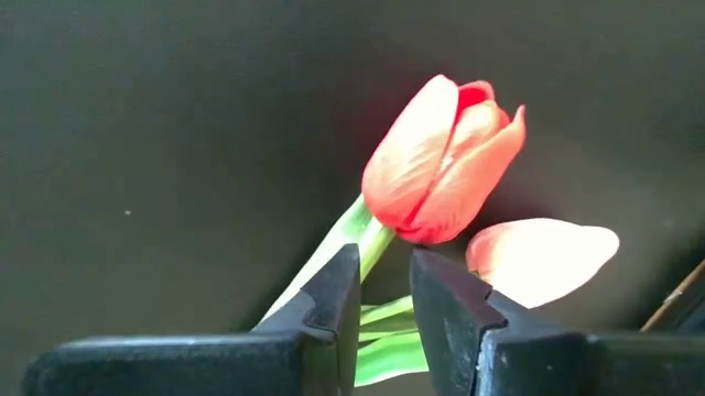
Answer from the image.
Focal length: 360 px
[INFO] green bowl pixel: not visible
[INFO] the pink tulip near 545,259 distance from lens: 114 mm
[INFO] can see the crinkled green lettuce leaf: 0
[INFO] d(point 553,40, point 592,220): 75 mm
[INFO] pixel of the leaf: 386,323
[INFO] line length point 114,140 to point 643,25: 166 mm
[INFO] red tulip visible: 1
